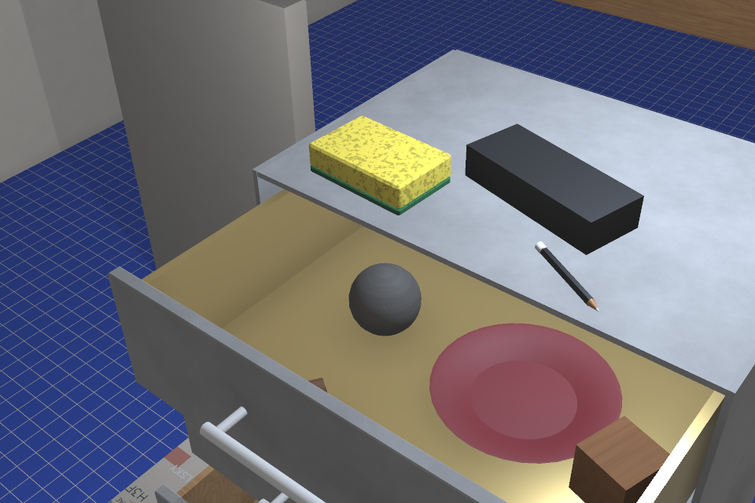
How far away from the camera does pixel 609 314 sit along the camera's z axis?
0.65 meters

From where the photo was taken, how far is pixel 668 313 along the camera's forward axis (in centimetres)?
64.7

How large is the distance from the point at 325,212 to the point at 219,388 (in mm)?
270

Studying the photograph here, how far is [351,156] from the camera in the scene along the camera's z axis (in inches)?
30.44

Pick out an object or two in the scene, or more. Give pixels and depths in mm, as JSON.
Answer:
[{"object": "pencil", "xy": [566, 275], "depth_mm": 674}, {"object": "ball", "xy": [384, 299], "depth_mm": 781}]

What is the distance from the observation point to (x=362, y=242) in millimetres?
939

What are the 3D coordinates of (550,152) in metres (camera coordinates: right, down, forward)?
(0.149, -0.086, 0.767)

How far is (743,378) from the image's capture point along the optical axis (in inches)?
23.40

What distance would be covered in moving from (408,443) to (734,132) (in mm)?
3313

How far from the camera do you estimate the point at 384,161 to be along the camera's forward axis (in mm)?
765

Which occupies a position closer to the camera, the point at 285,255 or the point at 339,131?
the point at 339,131

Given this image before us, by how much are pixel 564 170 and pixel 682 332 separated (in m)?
0.18

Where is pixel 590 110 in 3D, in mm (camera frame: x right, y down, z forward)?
(213, -141, 889)

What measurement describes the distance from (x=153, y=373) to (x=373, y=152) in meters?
0.27

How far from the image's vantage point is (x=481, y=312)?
848mm

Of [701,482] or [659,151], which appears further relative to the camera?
[659,151]

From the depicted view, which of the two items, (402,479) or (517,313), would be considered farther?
(517,313)

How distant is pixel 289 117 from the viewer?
6.683 ft
